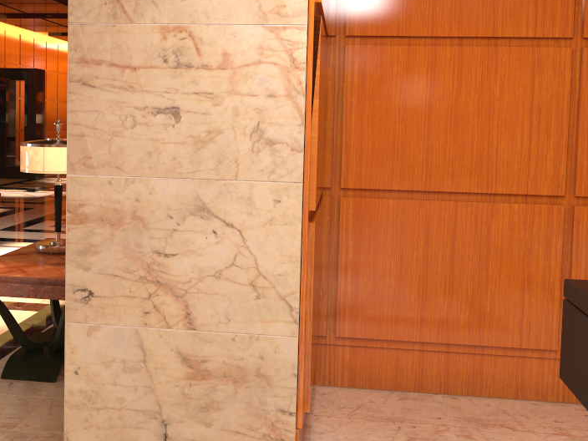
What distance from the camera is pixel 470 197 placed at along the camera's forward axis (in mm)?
3919

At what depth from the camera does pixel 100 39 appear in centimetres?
281

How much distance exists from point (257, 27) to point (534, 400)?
8.30 feet

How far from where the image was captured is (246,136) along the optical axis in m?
2.82

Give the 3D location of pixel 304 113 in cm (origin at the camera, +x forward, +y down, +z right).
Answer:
(279, -41, 4)

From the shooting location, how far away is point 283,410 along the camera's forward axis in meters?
2.95

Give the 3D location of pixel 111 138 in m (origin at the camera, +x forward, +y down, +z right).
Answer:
(2.86, -0.32, -0.72)

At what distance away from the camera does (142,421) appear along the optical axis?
2996 mm

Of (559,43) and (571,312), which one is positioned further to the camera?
(559,43)

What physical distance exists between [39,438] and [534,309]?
2509 mm

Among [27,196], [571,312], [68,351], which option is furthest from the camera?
[27,196]

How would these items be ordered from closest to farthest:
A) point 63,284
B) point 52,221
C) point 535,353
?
point 63,284, point 535,353, point 52,221

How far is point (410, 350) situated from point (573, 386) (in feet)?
8.89

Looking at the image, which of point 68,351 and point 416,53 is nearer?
point 68,351

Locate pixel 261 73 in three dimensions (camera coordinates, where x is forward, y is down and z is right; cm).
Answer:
(279, -56, -13)

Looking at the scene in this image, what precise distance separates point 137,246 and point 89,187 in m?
0.30

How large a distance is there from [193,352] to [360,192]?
1.42 m

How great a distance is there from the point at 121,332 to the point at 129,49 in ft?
3.68

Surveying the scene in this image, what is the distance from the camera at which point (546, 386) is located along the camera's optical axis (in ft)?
13.2

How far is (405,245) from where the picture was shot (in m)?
3.96

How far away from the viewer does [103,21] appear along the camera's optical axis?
2800 mm

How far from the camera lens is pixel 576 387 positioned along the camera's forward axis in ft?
4.46

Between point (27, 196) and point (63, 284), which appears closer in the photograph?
point (63, 284)
